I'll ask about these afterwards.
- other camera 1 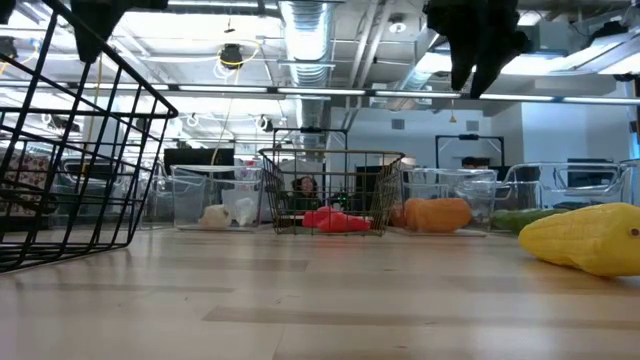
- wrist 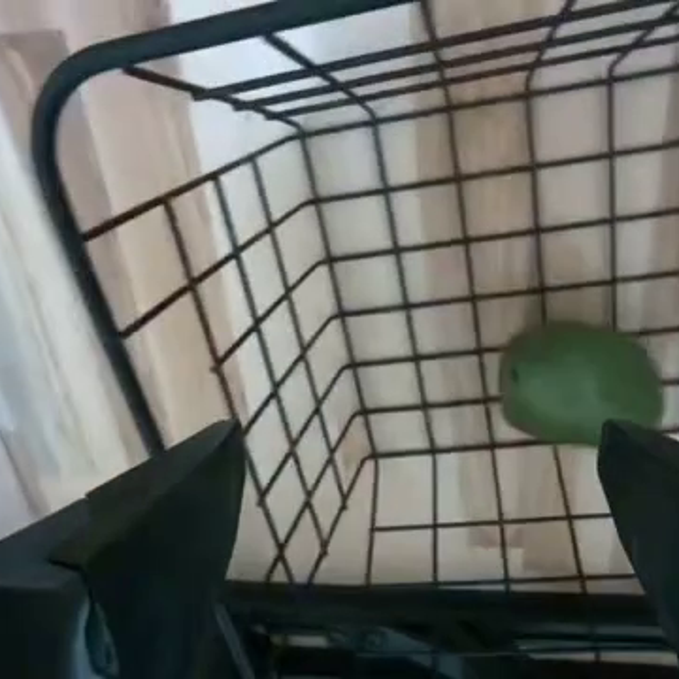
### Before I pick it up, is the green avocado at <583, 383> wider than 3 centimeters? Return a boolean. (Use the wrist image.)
True

